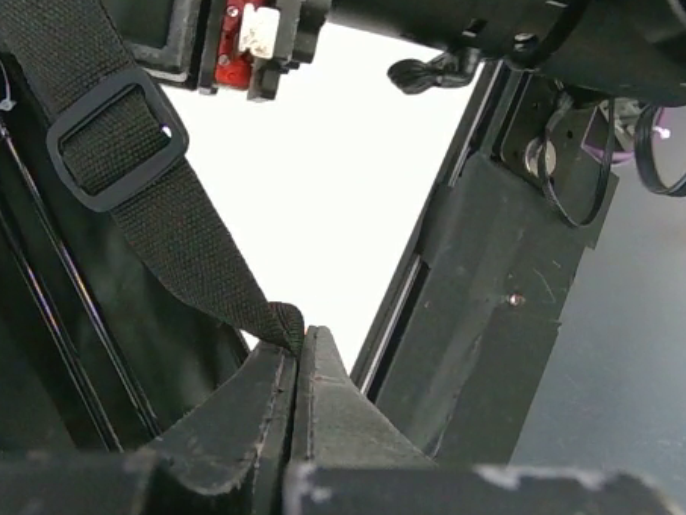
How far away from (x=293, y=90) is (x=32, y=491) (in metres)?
0.382

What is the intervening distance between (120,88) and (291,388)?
6.2 cm

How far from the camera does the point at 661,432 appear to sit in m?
0.587

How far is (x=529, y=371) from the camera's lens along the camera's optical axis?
0.503 meters

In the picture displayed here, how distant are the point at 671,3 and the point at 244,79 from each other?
0.091 meters

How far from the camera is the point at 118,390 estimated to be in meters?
0.342

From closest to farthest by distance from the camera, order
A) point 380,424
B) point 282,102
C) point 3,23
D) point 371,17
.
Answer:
point 380,424
point 3,23
point 371,17
point 282,102

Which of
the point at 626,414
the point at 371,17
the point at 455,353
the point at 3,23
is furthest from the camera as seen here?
the point at 626,414

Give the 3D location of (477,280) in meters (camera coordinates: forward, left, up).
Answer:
(0.475, -0.097, -0.017)

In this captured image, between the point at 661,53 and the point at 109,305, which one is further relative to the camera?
the point at 109,305

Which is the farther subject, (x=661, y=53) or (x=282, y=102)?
(x=282, y=102)

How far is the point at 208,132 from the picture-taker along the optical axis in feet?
1.226

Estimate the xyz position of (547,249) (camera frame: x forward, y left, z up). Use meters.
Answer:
(0.503, -0.155, 0.006)

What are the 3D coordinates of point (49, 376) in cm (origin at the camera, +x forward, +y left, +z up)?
(32.1, 14.7, -5.9)

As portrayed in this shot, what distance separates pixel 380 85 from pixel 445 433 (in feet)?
0.805

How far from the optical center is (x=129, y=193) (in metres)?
0.121

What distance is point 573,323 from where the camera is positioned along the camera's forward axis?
52.3 centimetres

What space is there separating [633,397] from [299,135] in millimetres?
376

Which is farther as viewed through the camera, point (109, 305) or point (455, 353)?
point (455, 353)

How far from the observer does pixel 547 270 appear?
1.656ft

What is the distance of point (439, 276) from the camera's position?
461 millimetres

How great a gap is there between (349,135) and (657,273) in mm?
322

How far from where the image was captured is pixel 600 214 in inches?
20.78
